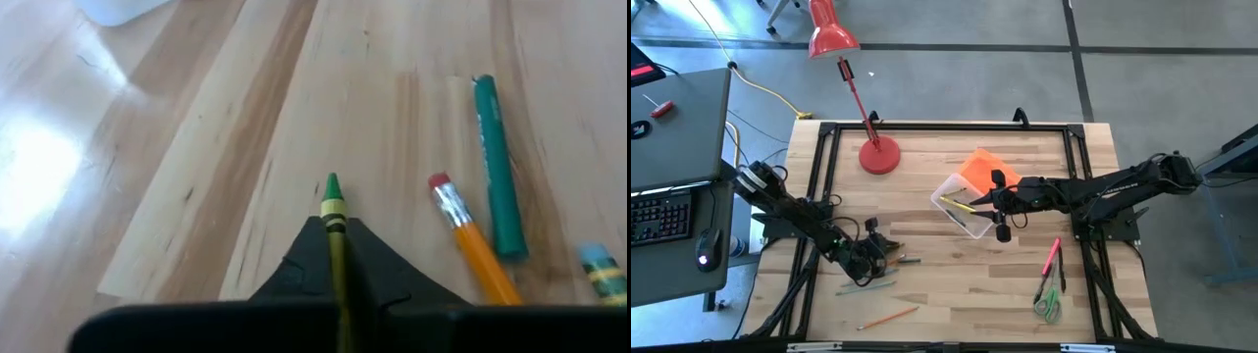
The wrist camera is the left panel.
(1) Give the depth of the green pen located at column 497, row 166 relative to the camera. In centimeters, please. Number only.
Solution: 9.8
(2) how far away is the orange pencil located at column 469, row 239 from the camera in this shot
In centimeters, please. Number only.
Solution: 8.9
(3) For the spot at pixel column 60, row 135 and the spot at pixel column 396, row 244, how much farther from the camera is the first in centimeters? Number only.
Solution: 4.3
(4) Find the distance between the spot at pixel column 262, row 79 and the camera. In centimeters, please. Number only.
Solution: 13.5
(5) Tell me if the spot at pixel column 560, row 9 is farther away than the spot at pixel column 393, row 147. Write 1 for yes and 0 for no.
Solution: 1
